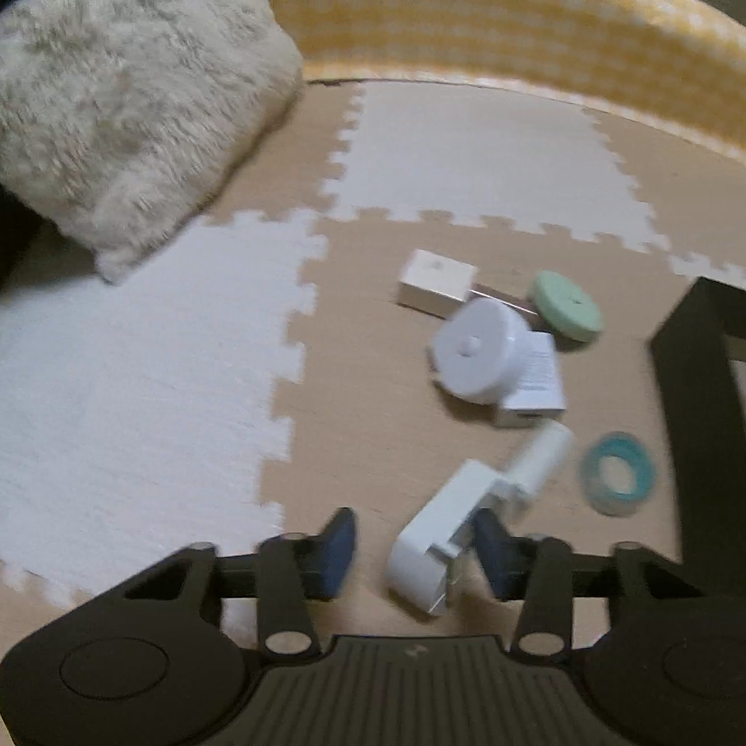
Question: From this view, does the small white box at (436, 283) appear wider than 1.9cm? Write 1 for yes and 0 for no.
Answer: 1

Question: Seen from the wrist camera, is moving the green disc toward the black box at (691, 348) a move to the right or to the left?
Answer: right

Question: With respect to the small white box at (436, 283), is the green disc on the right or the left as seen in the photo?
Answer: right

